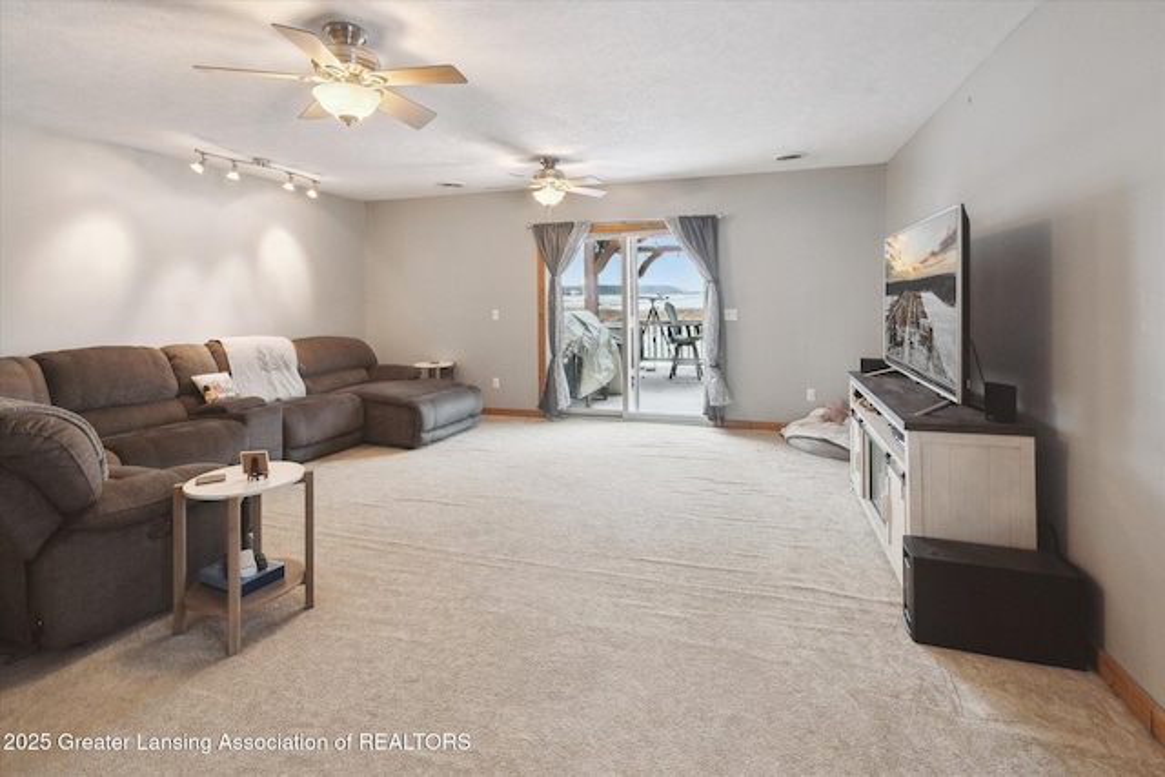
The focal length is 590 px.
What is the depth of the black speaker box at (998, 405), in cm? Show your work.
Edges: (1001, 383), (1001, 422)
True size ≈ 15.9 cm
Apparent size = 422 − 383 = 39 px
Distance from the camera = focal length × true size ÷ apparent size = 590 × 15.9 ÷ 39 = 240.5 cm
